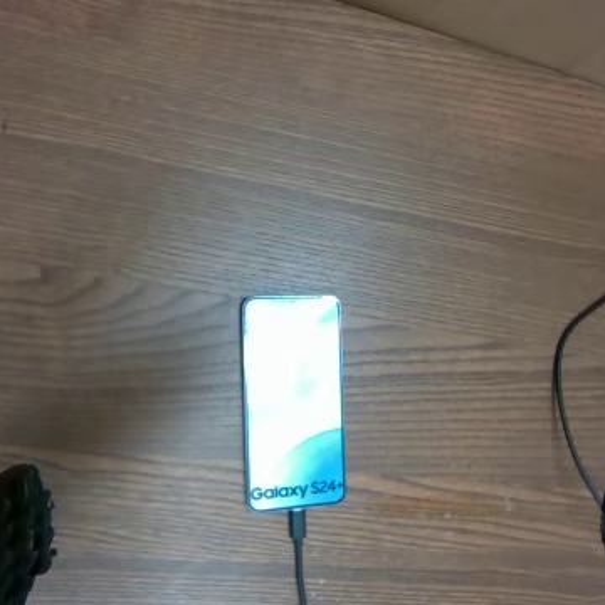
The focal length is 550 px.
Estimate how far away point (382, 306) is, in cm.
44.1
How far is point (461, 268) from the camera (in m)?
0.462
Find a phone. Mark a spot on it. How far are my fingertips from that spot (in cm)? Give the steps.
Where the fingertips would meet: pixel (305, 497), depth ≈ 9.5 cm
Phone: pixel (293, 326), depth ≈ 41.1 cm
Ahead = object depth - fingertip depth = 41.1 - 9.5 = 31.6 cm
Right of the fingertips ≈ -1.2 cm
Down from the fingertips ≈ -1.6 cm
Distance = sqrt(ahead^2 + right^2 + down^2) = sqrt(31.6^2 + (-1.2)^2 + (-1.6)^2) = 31.7 cm
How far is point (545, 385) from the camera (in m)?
0.479
